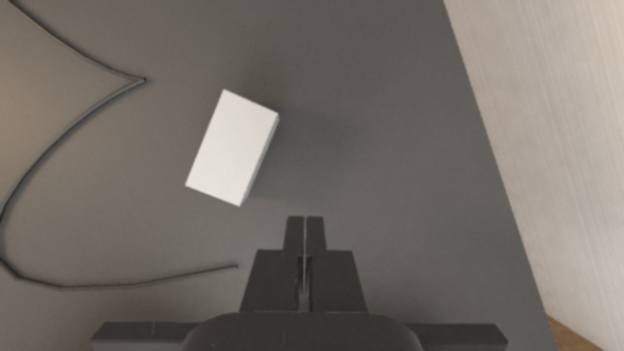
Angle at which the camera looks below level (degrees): 82
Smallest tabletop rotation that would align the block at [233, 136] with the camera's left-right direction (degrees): 67
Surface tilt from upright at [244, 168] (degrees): 90
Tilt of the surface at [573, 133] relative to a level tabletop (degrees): 90
